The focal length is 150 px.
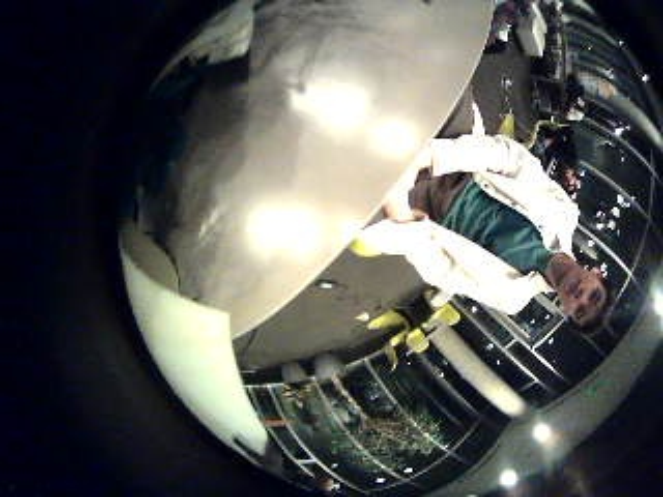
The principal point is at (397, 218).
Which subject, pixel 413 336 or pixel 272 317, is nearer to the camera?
pixel 272 317

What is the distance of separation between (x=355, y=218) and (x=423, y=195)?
344 millimetres

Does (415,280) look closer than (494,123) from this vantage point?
No

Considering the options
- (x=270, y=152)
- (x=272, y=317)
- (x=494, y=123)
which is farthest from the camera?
(x=494, y=123)

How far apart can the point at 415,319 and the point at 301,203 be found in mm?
2828

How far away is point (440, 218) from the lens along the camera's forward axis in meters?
0.45

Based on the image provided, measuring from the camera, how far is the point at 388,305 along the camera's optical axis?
7.087 ft

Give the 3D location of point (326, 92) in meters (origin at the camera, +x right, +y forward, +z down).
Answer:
(-0.042, 0.069, -0.074)

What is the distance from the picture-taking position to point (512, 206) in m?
0.38

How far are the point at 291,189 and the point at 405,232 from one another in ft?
1.06

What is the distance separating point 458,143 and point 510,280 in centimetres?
39.8

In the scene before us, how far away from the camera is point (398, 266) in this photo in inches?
67.33

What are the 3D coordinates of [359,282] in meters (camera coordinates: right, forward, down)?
(-0.382, 1.455, 0.634)

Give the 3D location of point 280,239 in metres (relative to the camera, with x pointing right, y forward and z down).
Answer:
(-0.087, 0.098, 0.015)

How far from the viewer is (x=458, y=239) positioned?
419 millimetres

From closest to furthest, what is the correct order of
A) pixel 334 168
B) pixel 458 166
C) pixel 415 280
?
pixel 334 168
pixel 458 166
pixel 415 280

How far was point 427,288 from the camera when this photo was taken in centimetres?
274.2

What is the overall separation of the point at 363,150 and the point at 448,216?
38.0 centimetres

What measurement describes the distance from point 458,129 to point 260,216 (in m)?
0.46

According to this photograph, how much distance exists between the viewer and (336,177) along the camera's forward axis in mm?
102

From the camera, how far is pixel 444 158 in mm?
358

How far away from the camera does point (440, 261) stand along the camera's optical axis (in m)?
0.46

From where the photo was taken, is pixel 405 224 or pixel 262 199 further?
pixel 405 224
